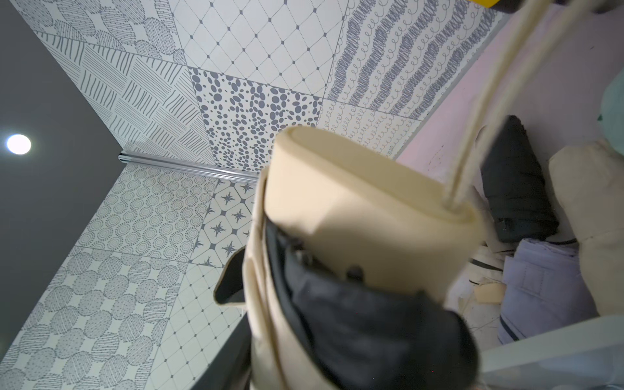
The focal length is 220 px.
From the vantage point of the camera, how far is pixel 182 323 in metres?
0.625

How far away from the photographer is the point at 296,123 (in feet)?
2.110

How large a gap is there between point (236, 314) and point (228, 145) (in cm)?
50.6

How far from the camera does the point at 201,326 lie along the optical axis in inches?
24.80

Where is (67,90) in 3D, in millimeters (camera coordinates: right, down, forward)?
(-661, -256, 595)

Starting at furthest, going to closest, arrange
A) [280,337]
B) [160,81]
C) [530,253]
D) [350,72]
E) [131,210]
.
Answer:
[131,210] > [160,81] > [350,72] > [530,253] > [280,337]

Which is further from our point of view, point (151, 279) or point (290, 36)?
point (151, 279)

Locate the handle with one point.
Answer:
(355, 209)

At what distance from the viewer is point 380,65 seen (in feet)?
1.576

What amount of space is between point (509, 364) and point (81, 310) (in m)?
0.903

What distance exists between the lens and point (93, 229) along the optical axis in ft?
2.279

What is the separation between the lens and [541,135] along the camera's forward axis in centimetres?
28.7

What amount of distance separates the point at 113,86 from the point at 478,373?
85.1cm

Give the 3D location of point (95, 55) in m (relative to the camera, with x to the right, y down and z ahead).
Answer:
(-0.516, -0.305, 0.526)

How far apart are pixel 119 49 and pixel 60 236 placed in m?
0.523

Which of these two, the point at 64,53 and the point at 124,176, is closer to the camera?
the point at 64,53

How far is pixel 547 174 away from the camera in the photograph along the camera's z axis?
10.78 inches

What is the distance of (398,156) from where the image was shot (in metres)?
0.678
